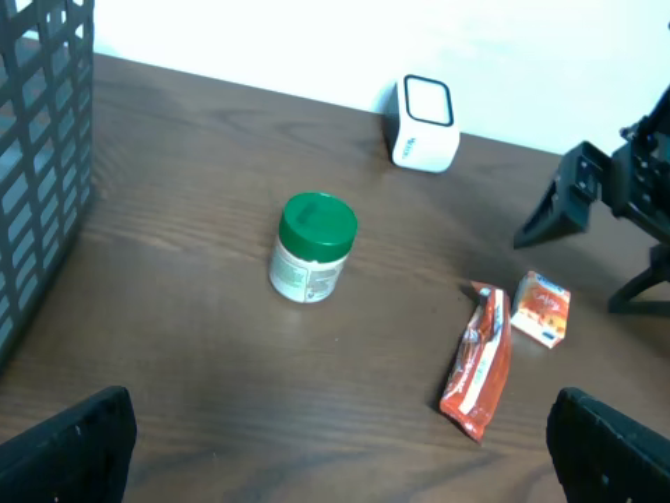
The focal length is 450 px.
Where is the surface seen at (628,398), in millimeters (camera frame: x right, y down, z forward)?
(298, 150, 453)

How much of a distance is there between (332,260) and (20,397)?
243 mm

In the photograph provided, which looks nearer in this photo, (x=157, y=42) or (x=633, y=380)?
(x=633, y=380)

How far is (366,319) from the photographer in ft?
1.419

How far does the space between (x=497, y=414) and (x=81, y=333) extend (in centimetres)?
35.4

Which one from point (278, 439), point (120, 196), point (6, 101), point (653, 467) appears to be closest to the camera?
point (653, 467)

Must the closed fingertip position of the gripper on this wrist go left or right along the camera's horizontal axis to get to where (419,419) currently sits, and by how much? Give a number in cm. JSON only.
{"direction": "right", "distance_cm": 7.1}

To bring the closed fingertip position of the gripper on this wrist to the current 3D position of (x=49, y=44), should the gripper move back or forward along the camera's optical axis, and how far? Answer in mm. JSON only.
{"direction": "forward", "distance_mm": 150}

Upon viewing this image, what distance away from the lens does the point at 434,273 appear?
0.500 meters

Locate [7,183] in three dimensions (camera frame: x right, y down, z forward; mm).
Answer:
(-171, -35, 237)

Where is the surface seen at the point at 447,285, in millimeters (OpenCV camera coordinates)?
(122, 37, 492)

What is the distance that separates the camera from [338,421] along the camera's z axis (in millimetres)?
359

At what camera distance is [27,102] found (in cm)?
24.0

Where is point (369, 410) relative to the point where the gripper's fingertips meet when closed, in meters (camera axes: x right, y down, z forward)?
(0.028, 0.096, 0.277)

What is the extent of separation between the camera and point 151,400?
0.331 m

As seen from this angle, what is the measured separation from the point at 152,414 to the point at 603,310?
50.0 cm

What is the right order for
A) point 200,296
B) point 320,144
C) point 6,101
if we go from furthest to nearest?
point 320,144
point 200,296
point 6,101

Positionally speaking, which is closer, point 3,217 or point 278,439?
point 3,217

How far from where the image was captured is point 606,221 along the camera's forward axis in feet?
2.224

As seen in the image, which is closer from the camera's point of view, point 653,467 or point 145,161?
point 653,467

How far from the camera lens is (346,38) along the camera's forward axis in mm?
623

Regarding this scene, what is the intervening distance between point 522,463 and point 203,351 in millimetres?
281

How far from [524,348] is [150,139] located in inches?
18.55

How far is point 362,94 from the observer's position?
2.238ft

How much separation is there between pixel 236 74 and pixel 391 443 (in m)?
0.534

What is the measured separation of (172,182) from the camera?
19.08 inches

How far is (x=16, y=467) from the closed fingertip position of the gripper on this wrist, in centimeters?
5.5
